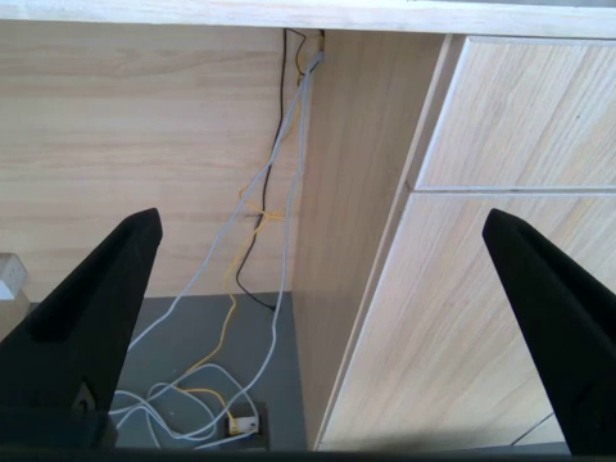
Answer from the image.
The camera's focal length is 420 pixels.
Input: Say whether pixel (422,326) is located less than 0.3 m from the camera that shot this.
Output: Nope.
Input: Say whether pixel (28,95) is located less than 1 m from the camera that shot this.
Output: Yep.
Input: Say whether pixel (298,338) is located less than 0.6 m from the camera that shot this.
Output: Nope.
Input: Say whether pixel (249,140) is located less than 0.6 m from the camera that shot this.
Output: Nope.
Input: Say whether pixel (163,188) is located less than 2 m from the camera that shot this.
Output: Yep.
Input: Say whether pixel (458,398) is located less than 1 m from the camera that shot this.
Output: Yep.
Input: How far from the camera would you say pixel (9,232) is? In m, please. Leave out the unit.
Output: 0.938
